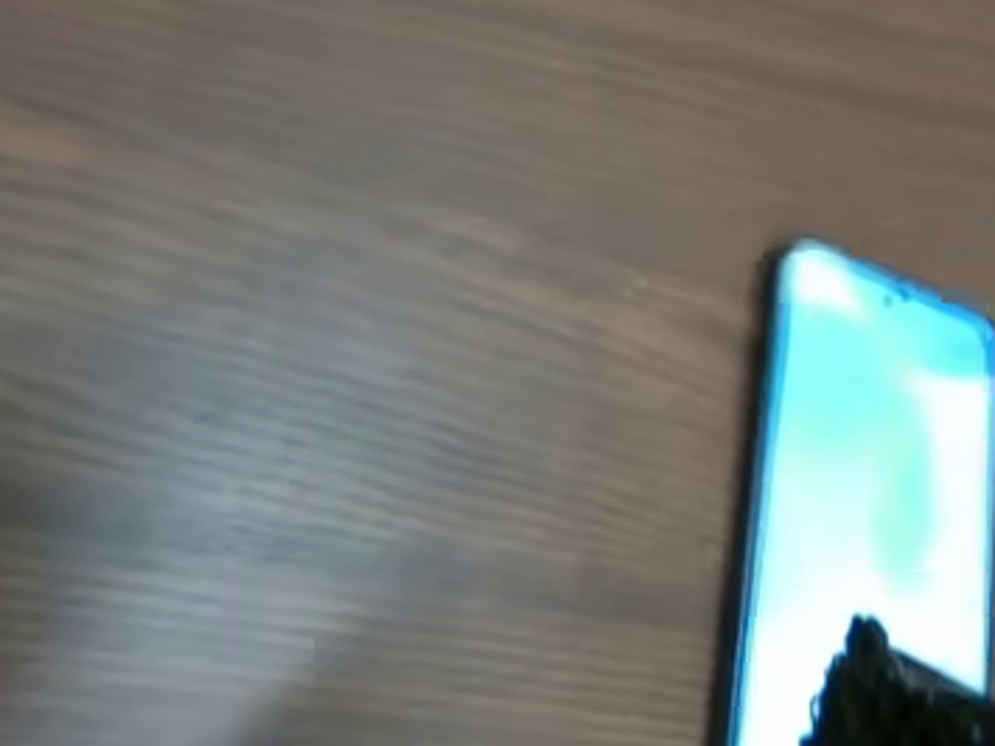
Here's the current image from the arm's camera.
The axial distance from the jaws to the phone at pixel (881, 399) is 131 mm.
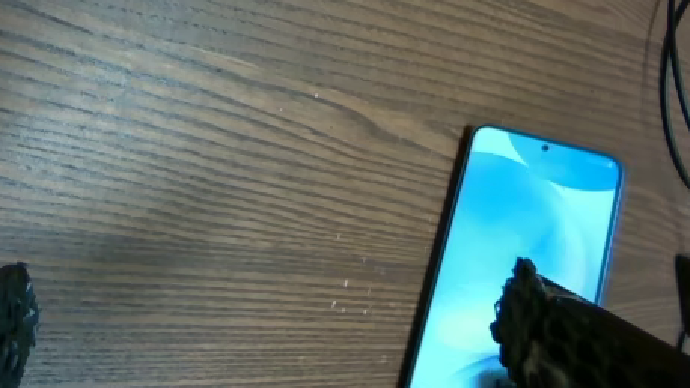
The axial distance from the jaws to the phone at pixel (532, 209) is 162 mm.
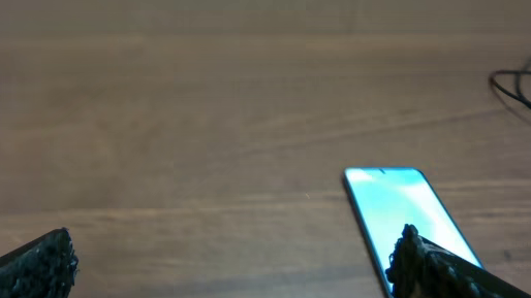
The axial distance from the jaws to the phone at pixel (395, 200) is 158 mm.
